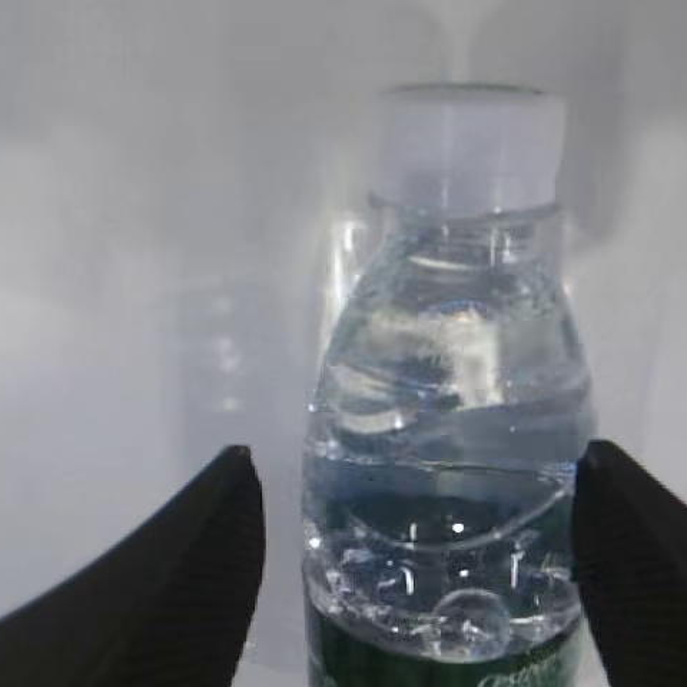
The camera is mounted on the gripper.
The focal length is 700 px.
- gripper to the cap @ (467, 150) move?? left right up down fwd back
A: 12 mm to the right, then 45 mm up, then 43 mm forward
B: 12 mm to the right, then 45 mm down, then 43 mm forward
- A
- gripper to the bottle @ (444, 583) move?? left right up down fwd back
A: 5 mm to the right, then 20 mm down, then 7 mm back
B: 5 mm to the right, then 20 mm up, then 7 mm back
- A
